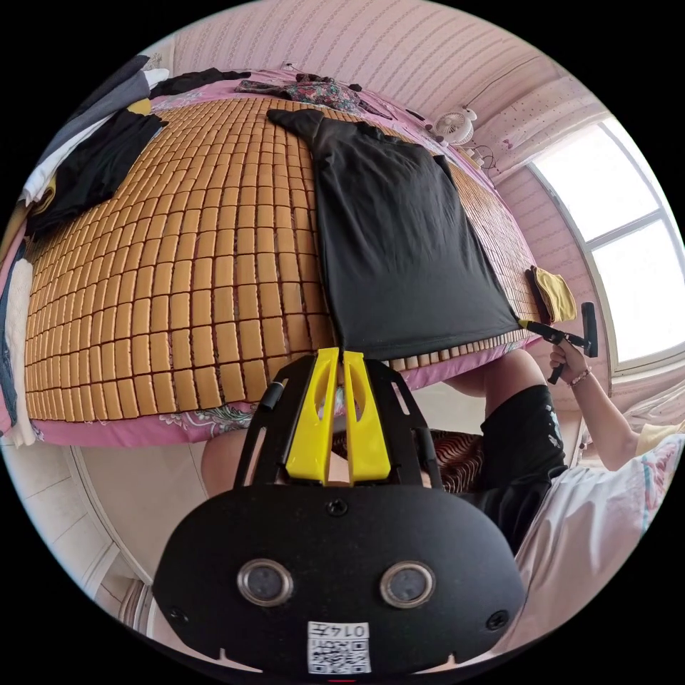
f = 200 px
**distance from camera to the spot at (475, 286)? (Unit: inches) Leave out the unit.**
14.2

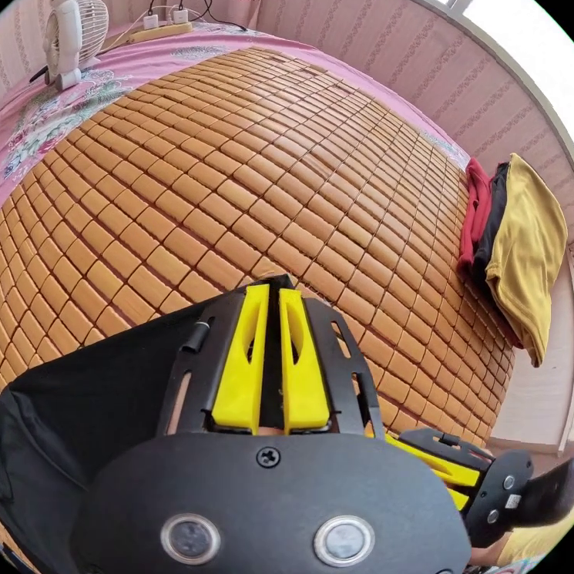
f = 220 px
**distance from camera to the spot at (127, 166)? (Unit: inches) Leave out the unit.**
6.6

